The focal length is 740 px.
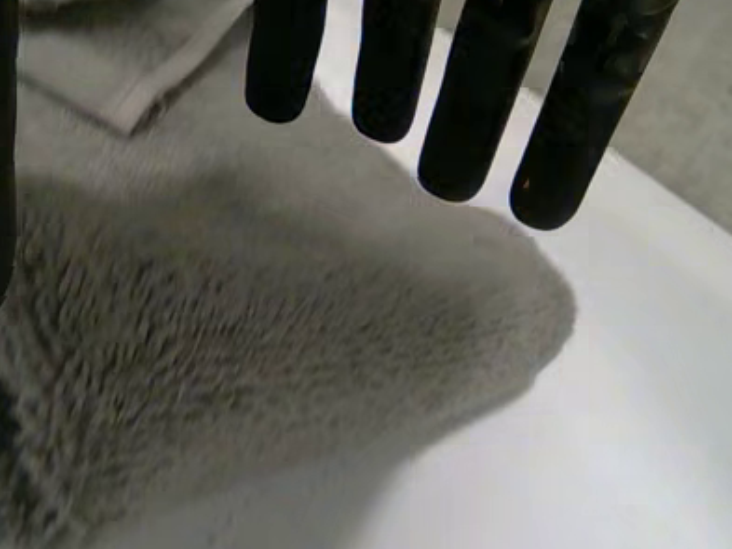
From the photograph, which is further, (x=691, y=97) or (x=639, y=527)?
(x=691, y=97)

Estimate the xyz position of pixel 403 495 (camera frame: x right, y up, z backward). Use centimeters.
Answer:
(0.9, -5.6, -18.7)

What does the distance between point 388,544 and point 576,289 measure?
0.21 m

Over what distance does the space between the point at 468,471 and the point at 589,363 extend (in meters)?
0.11

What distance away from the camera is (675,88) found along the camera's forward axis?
0.61 m

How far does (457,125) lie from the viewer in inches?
5.53

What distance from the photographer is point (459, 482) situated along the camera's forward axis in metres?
0.20

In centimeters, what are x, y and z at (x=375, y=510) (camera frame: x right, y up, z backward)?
(0.2, -5.8, -17.9)

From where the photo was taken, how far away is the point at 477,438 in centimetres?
22.3

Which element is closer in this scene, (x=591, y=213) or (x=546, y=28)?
(x=591, y=213)

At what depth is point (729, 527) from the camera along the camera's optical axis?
0.852 feet

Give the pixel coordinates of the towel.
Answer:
(256, 317)

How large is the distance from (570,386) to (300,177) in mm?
126

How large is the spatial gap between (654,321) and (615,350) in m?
0.06

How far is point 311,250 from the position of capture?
0.23 meters

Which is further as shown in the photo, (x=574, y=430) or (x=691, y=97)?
(x=691, y=97)

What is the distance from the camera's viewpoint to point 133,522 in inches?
5.58

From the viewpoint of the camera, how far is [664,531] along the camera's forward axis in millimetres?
238
